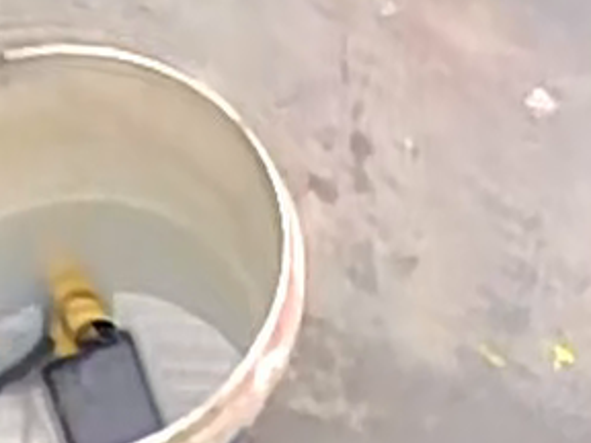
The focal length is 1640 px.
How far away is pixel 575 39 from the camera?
1624mm

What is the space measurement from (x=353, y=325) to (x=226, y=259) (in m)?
0.168

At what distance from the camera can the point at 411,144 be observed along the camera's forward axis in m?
1.525

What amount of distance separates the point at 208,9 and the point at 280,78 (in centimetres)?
11.2

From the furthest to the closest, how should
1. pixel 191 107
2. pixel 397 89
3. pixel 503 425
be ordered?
pixel 397 89 → pixel 503 425 → pixel 191 107

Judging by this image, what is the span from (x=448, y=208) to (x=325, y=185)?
0.380 feet

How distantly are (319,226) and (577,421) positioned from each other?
0.287 m

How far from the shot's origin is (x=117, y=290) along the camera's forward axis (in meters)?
1.375

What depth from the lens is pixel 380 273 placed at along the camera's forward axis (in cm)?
144.5

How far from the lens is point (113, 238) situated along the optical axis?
51.27 inches

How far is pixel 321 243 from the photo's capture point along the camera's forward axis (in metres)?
1.477

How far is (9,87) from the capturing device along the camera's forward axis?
1130mm

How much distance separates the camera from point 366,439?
1391 millimetres

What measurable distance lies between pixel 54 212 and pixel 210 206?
12.4cm

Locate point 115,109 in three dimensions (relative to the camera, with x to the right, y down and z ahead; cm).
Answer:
(-12.7, -7.9, 115.7)

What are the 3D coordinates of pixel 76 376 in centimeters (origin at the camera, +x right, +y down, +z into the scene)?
(-16.4, 11.6, 122.2)

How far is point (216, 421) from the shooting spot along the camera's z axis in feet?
3.361

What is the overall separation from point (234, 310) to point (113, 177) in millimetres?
207

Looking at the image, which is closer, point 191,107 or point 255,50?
point 191,107

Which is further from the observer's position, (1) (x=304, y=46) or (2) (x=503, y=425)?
(1) (x=304, y=46)

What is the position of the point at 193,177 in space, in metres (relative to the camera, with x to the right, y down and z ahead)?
(-0.076, -0.033, 1.219)

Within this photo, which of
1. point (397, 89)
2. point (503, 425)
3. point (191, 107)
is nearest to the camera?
point (191, 107)

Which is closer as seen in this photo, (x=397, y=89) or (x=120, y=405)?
(x=120, y=405)
